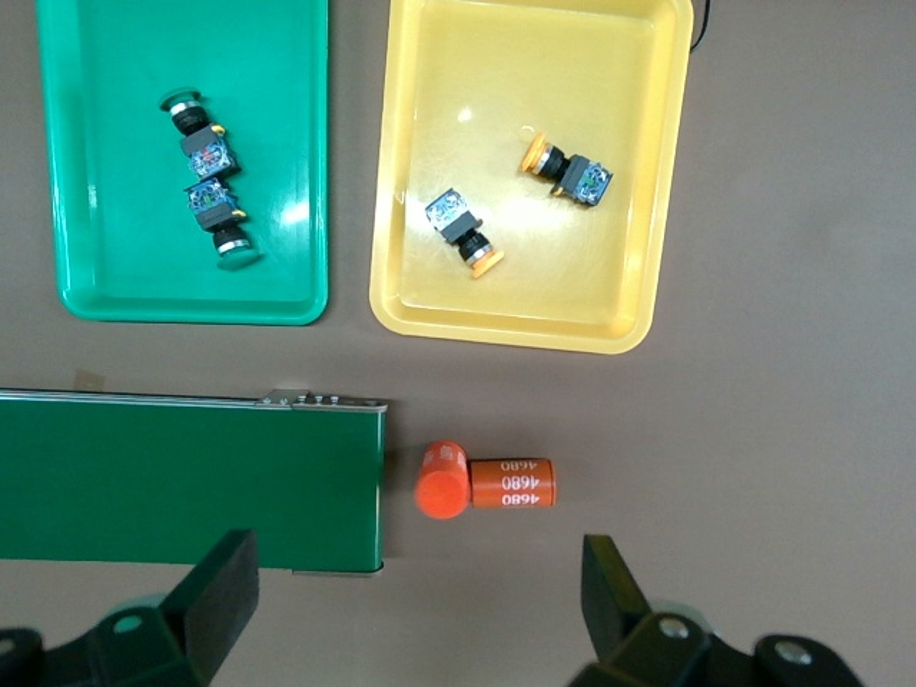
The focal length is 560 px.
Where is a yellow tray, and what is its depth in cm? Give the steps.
Pixel: (484, 72)
Edges: (381, 156), (670, 178)
Size in the image = √((670 − 381)² + (178 − 156)²) = 290 px
Actual size ≈ 26.3 cm
Depth = focal length × actual size ÷ size in the image = 560 × 26.3 ÷ 290 = 50.8 cm
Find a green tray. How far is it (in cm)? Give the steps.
Pixel: (135, 254)
Edges: (49, 162), (325, 162)
Size in the image = 325 − 49 = 276 px
Actual size ≈ 25.1 cm
Depth = focal length × actual size ÷ size in the image = 560 × 25.1 ÷ 276 = 50.9 cm
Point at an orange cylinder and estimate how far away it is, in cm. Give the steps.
Pixel: (520, 483)
Edges: (512, 460), (512, 507)
Size in the image = 507 − 460 = 47 px
Actual size ≈ 4.5 cm
Depth = focal length × actual size ÷ size in the image = 560 × 4.5 ÷ 47 = 53.6 cm
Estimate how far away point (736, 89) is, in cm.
51.5
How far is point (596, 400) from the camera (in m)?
0.56
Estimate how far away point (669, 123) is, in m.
0.49
